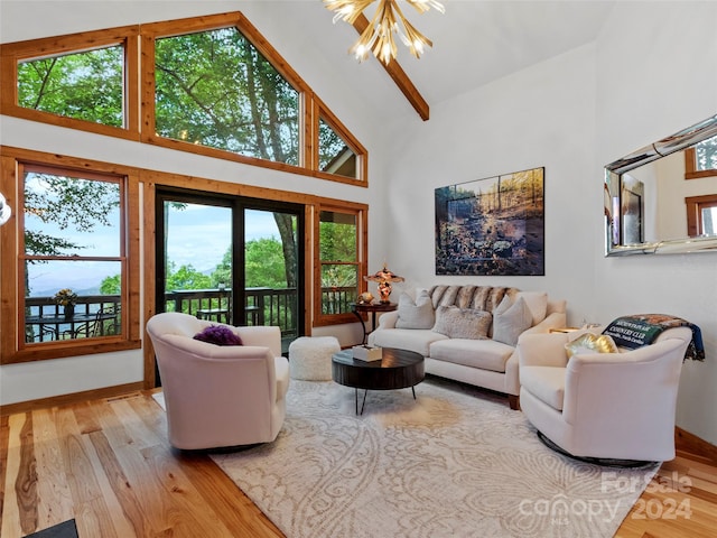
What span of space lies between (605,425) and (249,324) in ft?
12.4

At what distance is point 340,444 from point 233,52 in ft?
15.2

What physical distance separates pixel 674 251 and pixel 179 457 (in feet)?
11.9

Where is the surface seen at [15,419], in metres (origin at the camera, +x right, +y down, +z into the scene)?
(-2.74, 1.20, 3.05)

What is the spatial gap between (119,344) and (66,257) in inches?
37.2

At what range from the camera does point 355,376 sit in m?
2.99

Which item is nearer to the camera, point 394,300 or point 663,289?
point 663,289

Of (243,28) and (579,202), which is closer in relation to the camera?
(579,202)

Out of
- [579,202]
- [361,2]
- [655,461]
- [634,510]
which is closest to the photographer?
[634,510]

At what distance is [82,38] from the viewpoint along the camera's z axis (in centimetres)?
354

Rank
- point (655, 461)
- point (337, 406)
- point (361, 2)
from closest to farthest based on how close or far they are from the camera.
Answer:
point (655, 461), point (361, 2), point (337, 406)

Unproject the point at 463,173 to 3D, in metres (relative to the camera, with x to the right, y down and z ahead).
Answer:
(1.40, -1.28, 5.09)

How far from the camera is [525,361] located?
289 centimetres

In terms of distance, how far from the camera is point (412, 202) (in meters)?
5.78

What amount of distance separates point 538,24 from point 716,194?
2.60 m

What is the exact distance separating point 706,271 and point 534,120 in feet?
8.39

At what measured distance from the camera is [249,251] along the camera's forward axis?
4.79 m

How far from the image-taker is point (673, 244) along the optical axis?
2693mm

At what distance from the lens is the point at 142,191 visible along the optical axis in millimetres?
3873

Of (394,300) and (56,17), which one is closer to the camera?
(56,17)

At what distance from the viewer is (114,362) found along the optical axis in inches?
146

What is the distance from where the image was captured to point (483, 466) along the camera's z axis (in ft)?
7.44

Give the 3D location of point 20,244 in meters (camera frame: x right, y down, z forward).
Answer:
(-2.91, -0.21, 3.29)
